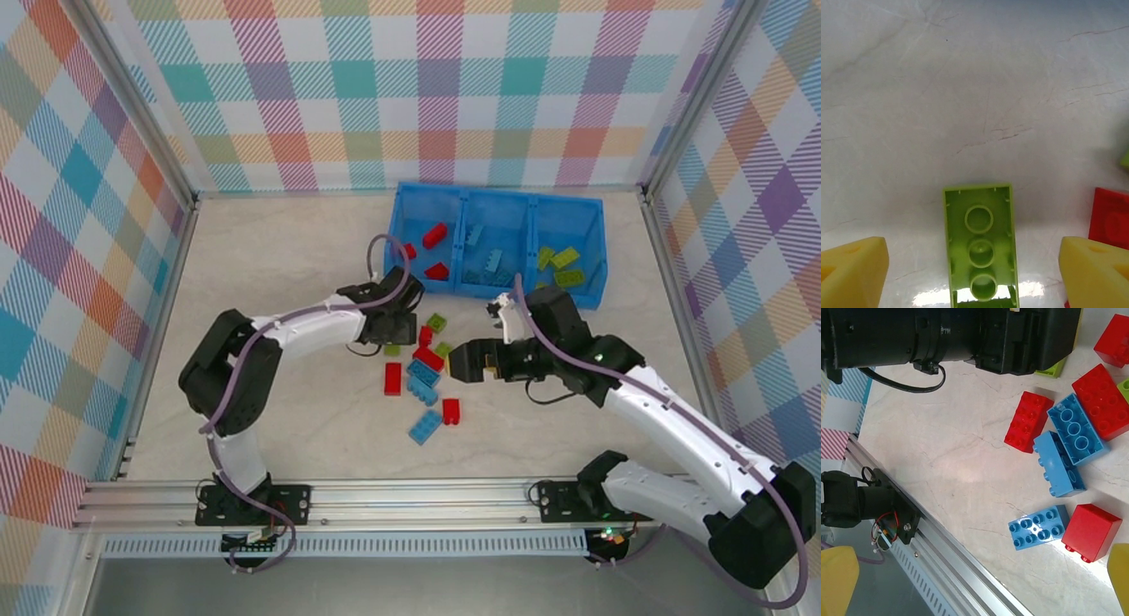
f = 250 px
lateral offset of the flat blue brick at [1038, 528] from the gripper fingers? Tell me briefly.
Probably 6.1 cm right.
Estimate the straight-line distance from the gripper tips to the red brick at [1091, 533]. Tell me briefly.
15.4 cm, roughly.
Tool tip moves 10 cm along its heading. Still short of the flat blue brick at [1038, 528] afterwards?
Yes.
